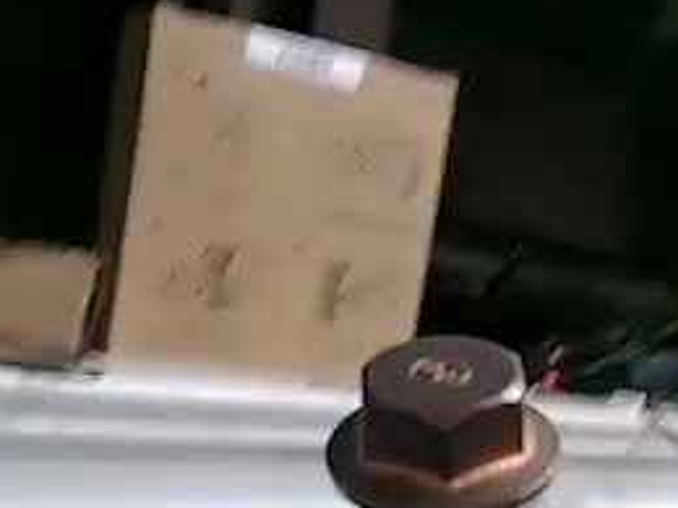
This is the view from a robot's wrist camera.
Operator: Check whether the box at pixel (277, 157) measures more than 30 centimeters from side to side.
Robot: No
